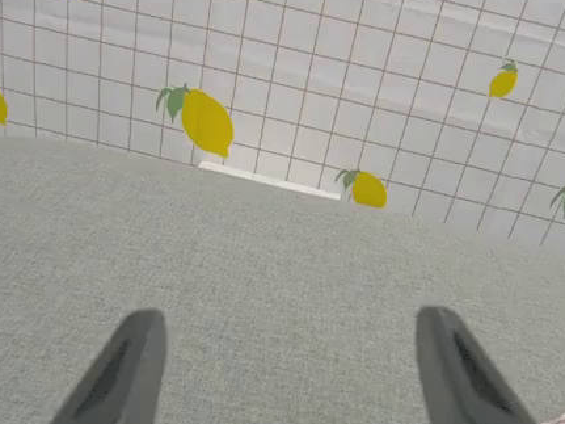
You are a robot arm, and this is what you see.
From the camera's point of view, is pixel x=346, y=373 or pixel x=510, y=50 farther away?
pixel x=510, y=50
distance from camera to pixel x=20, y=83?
954 mm
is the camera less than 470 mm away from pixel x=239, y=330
yes
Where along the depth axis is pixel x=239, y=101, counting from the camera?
921 mm
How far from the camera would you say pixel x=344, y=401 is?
256 mm
